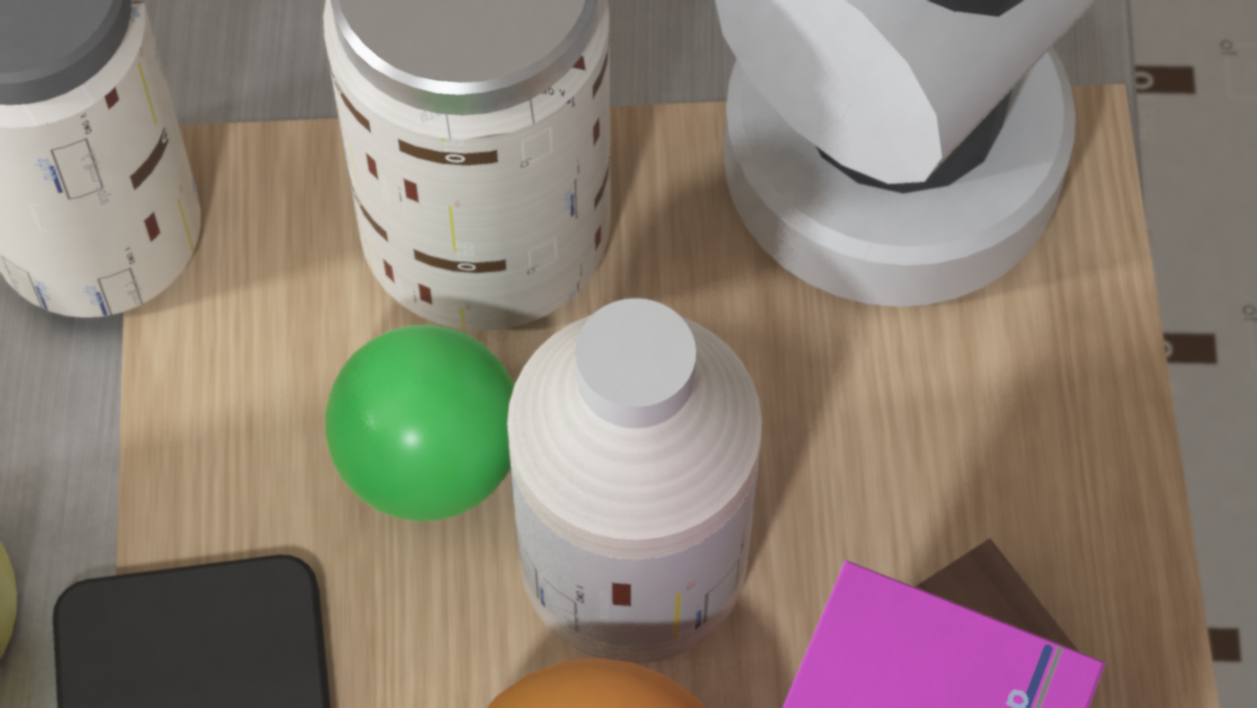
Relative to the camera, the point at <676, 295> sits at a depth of 0.858m.
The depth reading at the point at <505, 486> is 0.830m.
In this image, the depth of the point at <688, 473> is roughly 0.716m.
